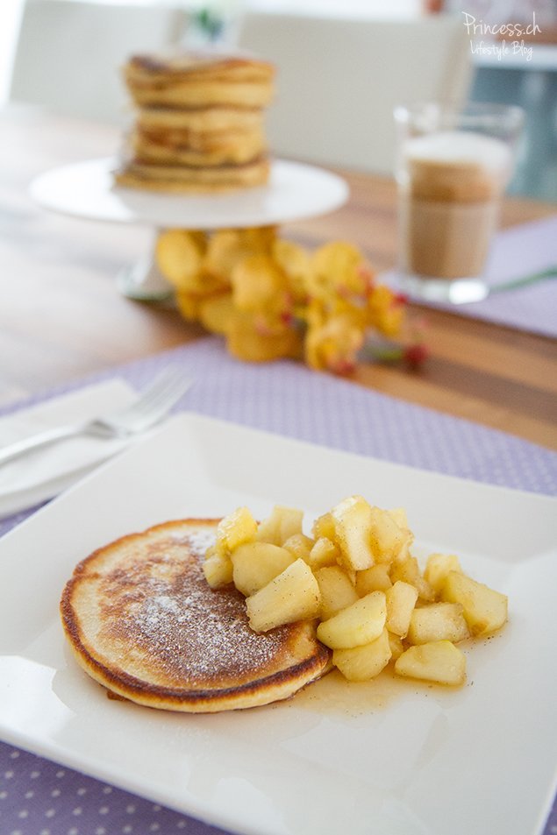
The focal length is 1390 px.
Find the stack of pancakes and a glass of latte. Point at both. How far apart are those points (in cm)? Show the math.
Stack of pancakes: pixel (197, 122), depth ≈ 99.0 cm
Glass of latte: pixel (451, 194), depth ≈ 99.6 cm
Offset across the image ≈ 18.9 cm
Depth offset = 99.6 - 99.0 = 0.6 cm
Distance = √(offset across the image² + depth offset²) = √(18.9² + 0.6²) = 18.9 cm
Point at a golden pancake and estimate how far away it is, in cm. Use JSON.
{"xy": [179, 627], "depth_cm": 61.4}
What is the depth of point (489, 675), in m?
0.609
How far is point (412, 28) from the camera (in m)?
1.391
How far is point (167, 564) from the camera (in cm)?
65.1
